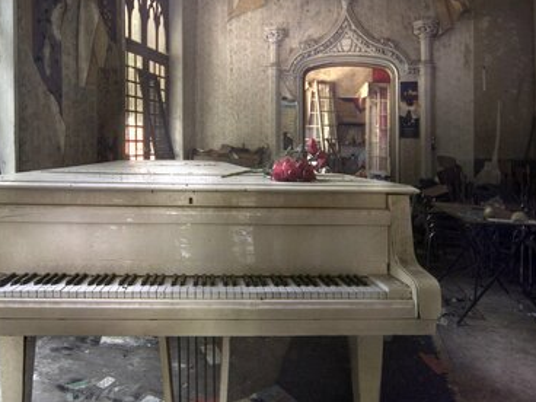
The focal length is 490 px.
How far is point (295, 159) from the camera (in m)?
2.299
